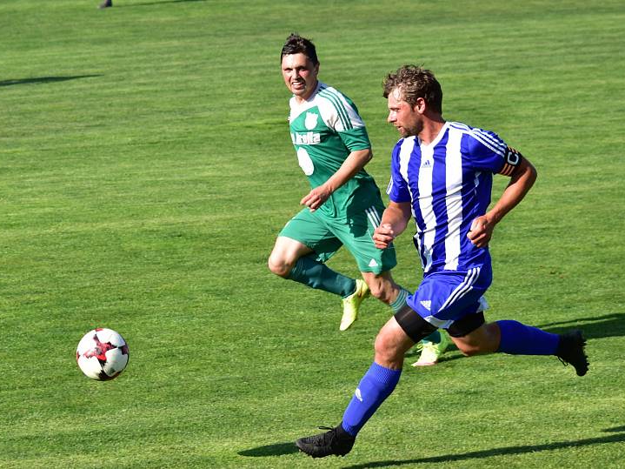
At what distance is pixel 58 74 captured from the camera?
51.8m

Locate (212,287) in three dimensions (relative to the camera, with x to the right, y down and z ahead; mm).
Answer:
(-923, 490, 21933)

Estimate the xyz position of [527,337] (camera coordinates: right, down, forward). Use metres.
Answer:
(1.32, 0.63, 14.65)

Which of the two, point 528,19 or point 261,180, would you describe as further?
point 528,19

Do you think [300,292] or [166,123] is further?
[166,123]

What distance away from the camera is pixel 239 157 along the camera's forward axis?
1347 inches

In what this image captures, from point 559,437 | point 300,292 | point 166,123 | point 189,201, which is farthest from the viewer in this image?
point 166,123

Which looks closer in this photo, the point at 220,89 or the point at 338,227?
the point at 338,227

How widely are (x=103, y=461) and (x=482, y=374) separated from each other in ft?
12.3

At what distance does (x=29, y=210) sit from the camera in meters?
28.6

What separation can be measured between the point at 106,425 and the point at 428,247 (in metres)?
2.62

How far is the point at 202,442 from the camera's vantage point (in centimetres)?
1439

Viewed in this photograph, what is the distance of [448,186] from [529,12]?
55012 millimetres

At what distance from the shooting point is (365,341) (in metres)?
18.6

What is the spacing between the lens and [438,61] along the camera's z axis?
50328 mm

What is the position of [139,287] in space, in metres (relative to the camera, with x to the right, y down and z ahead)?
(-1.60, 0.49, 21.99)

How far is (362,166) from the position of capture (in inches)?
668

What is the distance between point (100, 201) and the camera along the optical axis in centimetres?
2939

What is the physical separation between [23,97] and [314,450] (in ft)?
109

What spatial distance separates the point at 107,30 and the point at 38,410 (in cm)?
5253

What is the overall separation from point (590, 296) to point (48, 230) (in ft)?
26.8

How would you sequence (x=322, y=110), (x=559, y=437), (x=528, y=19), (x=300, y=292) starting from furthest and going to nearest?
(x=528, y=19), (x=300, y=292), (x=322, y=110), (x=559, y=437)

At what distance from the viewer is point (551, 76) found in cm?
4603
